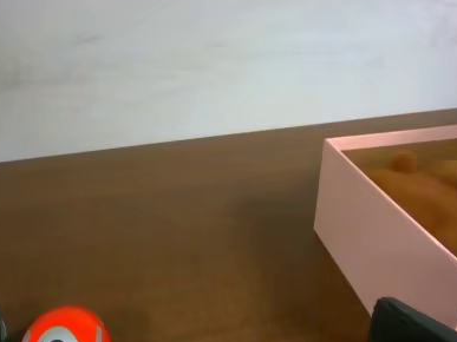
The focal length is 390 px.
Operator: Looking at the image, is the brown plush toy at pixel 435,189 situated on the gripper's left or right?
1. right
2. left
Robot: 1.
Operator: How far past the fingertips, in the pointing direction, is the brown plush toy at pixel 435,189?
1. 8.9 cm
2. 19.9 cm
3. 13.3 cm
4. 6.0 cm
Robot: 2.
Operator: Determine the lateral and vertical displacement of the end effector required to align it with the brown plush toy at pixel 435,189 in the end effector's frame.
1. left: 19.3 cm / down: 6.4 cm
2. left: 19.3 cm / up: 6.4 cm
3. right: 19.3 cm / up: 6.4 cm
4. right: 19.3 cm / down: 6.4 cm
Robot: 4.
